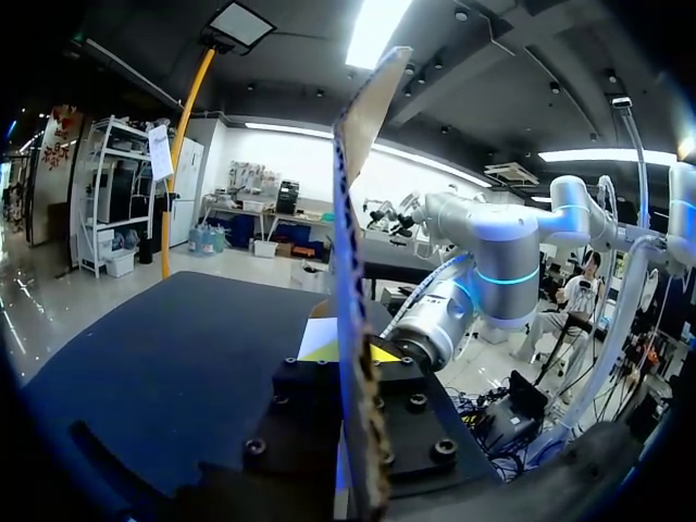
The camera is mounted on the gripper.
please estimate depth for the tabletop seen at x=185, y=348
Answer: Roughly 29.4 centimetres
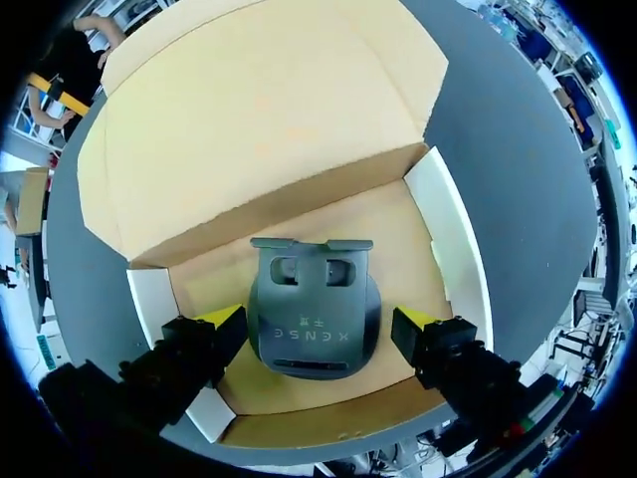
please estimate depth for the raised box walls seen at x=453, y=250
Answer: Roughly 9.8 centimetres
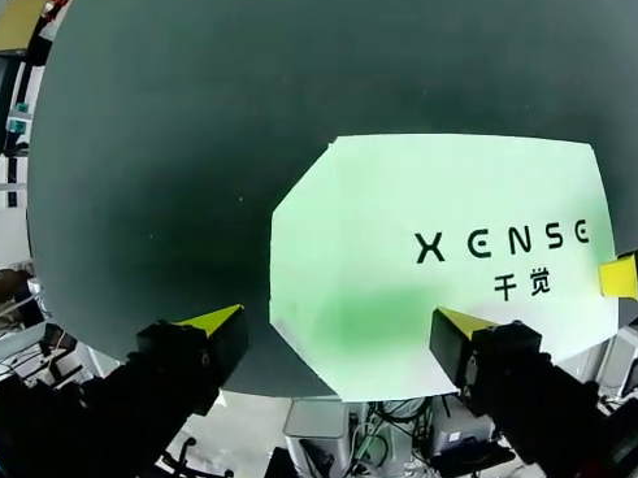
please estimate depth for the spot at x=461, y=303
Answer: Roughly 11.8 centimetres
